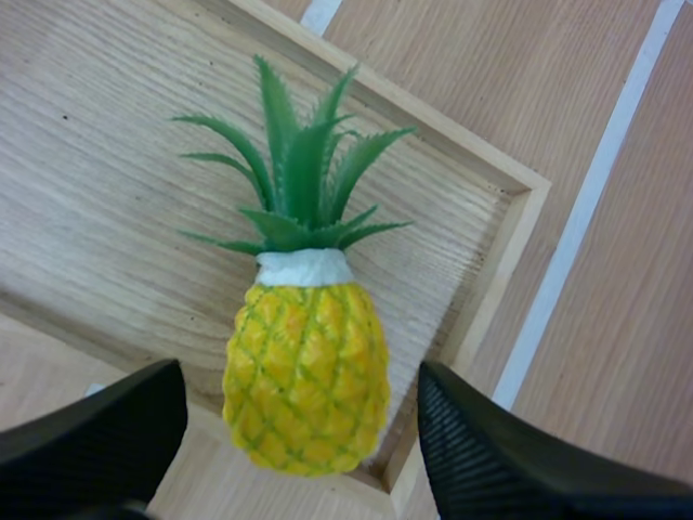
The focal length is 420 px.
<question>Depth estimate for the pineapple at (x=308, y=347), please. Report lengths in millimeters. Answer in a sentence.</question>
<answer>It's about 123 millimeters away.</answer>
<question>Distance of the wooden tray at (x=509, y=271) from the lens, in millimeters? Tell me briefly.</question>
<answer>181 millimeters, roughly.</answer>
<question>Is distance camera to point (x=274, y=274) smaller than 58 millimeters?</question>
<answer>No</answer>
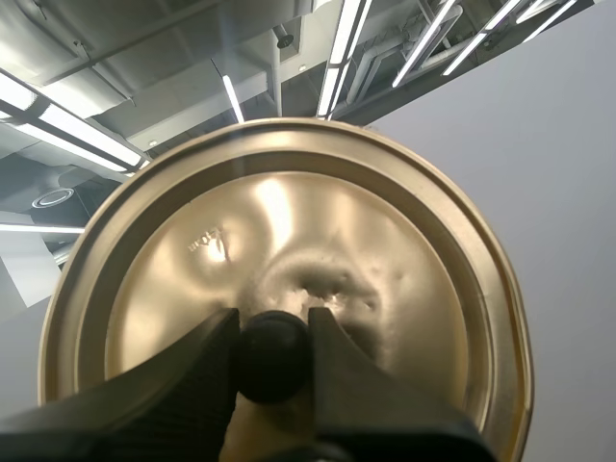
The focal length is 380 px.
<question>Depth estimate for point (x=298, y=65), please. Report lengths in millimeters. Answer in a sentence.</question>
<answer>It's about 3149 millimeters away.</answer>
<question>Distance of point (x=142, y=46) from the lens, in millimeters? Tell me briefly.</question>
<answer>2023 millimeters, roughly.</answer>
<question>Is distance camera to point (x=394, y=52) smaller than 1400 millimeters?</question>
<answer>No</answer>
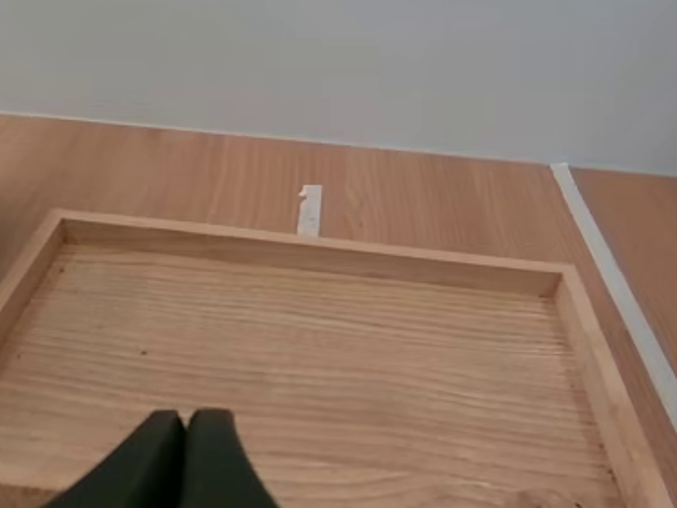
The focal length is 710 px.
<question>Depth estimate for point (x=561, y=468), please. Report lengths in millimeters. Answer in a sentence.</question>
<answer>It's about 267 millimeters away.</answer>
<question>Distance of point (x=240, y=58) from the lens, in millimeters? Tell me briefly.</question>
<answer>446 millimeters, roughly.</answer>
<question>Is distance camera to point (x=204, y=198) smaller than 800 millimeters?</question>
<answer>Yes</answer>
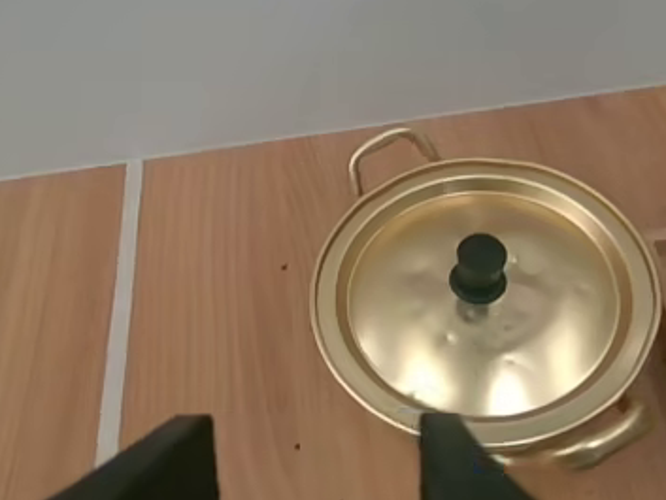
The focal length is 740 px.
<question>Depth estimate for point (x=391, y=374), please. Report lengths in millimeters. Answer in a sentence.</question>
<answer>It's about 338 millimeters away.</answer>
<question>Distance of point (x=485, y=168) from the lens, in millimeters? Tell me briefly.</question>
<answer>399 millimeters, roughly.</answer>
<question>Is distance camera to point (x=140, y=83) smaller than 800 millimeters?</question>
<answer>Yes</answer>
